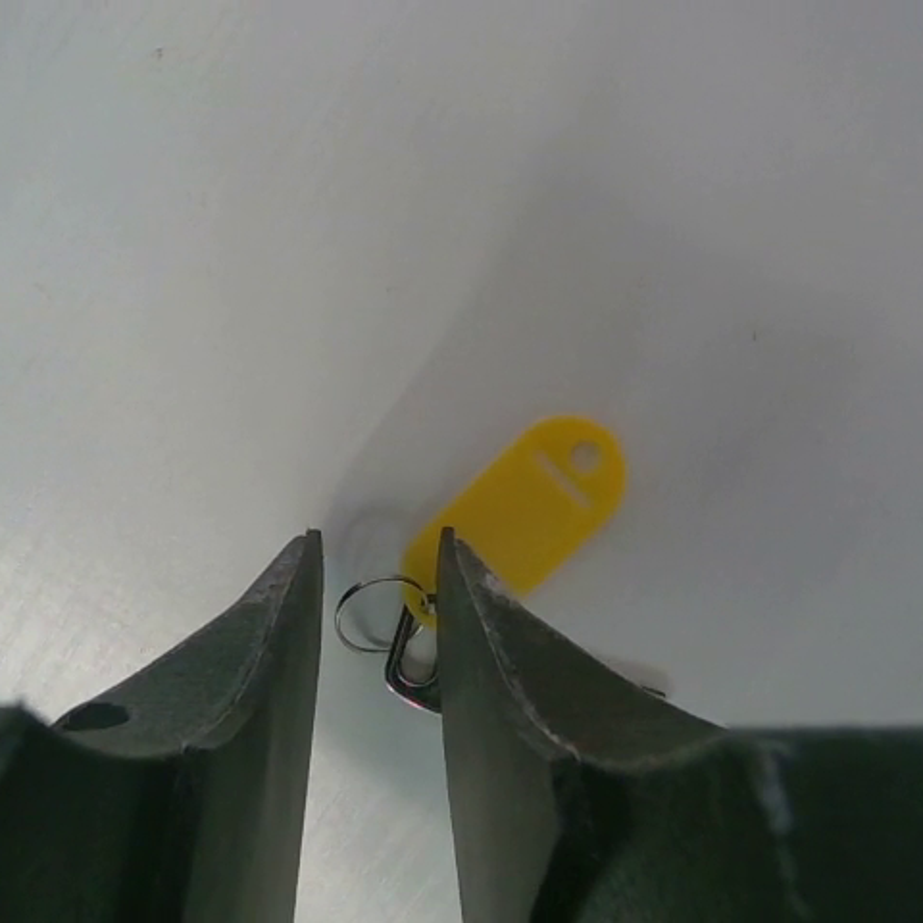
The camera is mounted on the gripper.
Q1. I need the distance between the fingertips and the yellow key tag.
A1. Roughly 3.2 centimeters.

